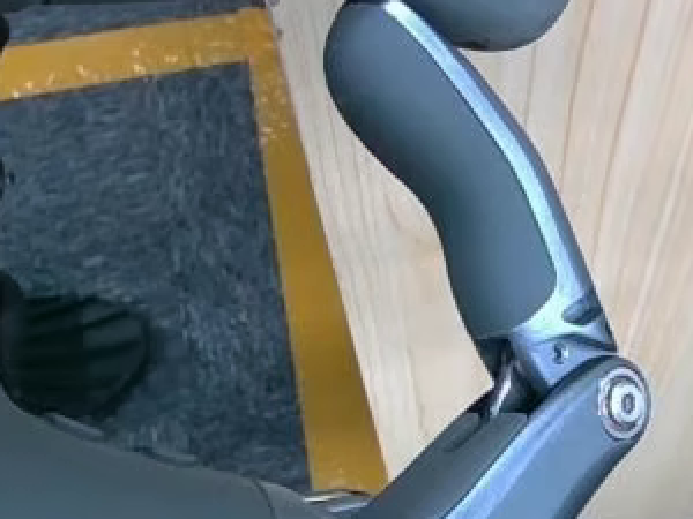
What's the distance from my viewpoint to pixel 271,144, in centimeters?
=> 89.2 cm, roughly.
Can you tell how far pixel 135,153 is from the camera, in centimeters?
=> It's about 90.7 cm away.
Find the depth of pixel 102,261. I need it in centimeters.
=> Around 86.7 cm.
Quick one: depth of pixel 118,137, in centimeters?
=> Approximately 91.7 cm.
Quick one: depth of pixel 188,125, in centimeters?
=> Somewhere near 91.2 cm.
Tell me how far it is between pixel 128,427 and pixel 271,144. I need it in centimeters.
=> roughly 25.4 cm
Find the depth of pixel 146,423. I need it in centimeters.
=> It's 80.0 cm away.
